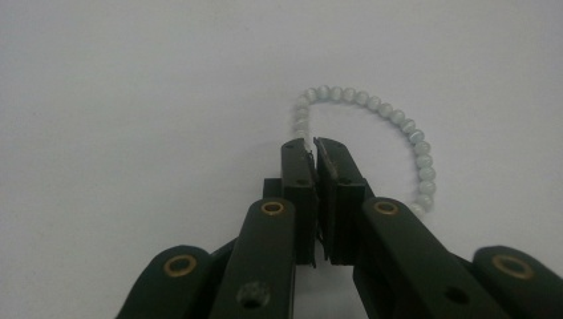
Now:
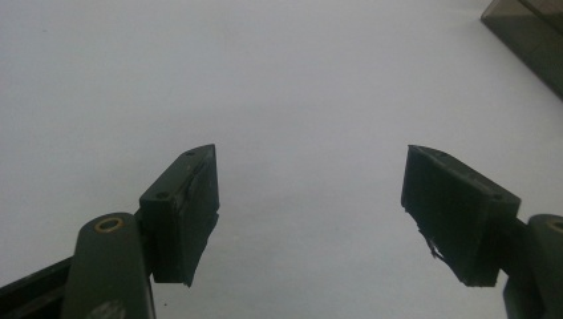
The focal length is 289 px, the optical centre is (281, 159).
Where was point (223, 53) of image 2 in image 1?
[216, 37]
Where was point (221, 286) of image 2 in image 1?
out of view
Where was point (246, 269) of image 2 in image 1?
out of view
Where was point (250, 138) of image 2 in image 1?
[248, 173]
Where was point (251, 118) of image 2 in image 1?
[251, 138]
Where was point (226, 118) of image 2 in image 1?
[213, 141]
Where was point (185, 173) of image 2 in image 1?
on the gripper
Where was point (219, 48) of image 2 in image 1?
[211, 30]
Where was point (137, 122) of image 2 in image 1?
[86, 158]
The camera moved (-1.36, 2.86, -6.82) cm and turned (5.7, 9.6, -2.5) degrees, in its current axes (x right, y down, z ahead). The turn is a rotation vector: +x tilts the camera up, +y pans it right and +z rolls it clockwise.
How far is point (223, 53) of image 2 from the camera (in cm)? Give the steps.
Same point in image 1: (216, 37)
Lens distortion: small
Without the rotation = (216, 37) rotated by (-5.7, -9.6, 2.5) degrees = (171, 61)
Disparity in x = 171 - 223 = -52 px
Pixels from centre = 171 - 281 = -110 px
Depth = (focal length × move right - pixels from centre × move ahead) / disparity = (289 × (-1.36) - (-110) × (-6.82)) / (-52) = (-393.04 - 750.2) / (-52) = -1143.24 / (-52) = 22.0 cm
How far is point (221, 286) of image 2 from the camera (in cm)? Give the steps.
Same point in image 1: out of view, so can't triangulate
Depth by eye ≈ 13.2 cm
